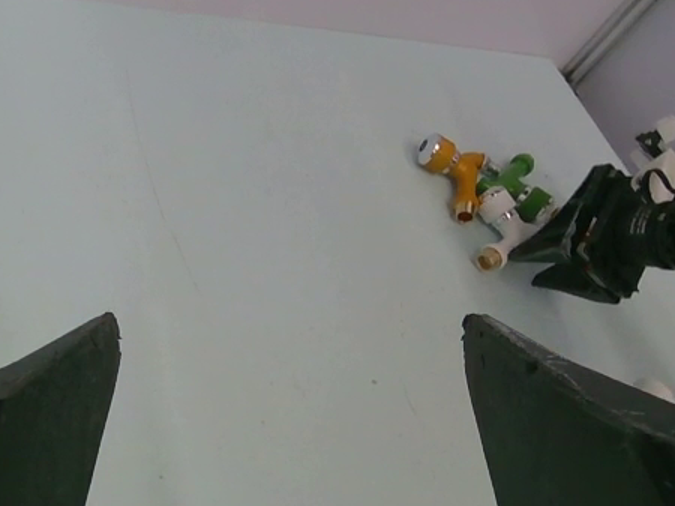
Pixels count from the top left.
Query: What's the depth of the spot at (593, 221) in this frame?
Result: 20.6 in
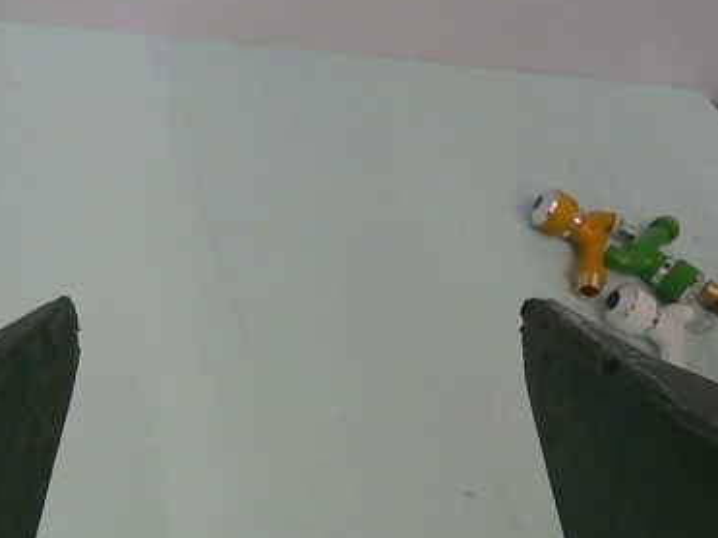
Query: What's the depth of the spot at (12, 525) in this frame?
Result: 4.6 in
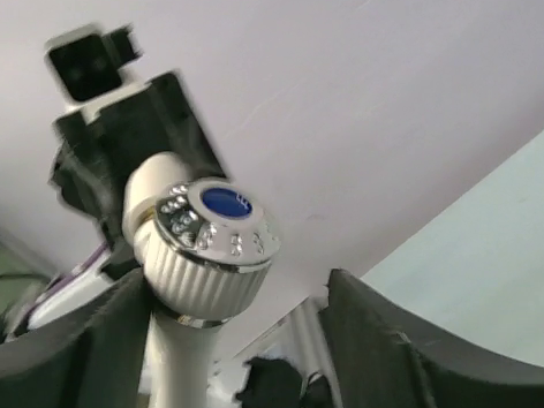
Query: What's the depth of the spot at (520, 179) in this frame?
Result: 26.9 in
